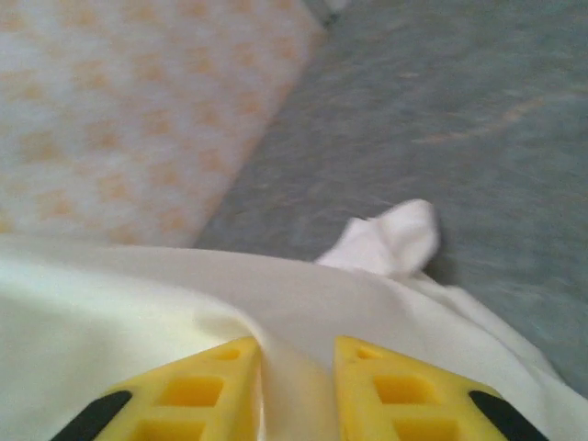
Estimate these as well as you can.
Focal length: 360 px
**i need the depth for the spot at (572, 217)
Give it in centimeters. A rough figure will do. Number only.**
25

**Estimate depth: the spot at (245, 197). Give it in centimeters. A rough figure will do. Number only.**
61

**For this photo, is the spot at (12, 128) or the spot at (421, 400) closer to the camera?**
spot at (421, 400)

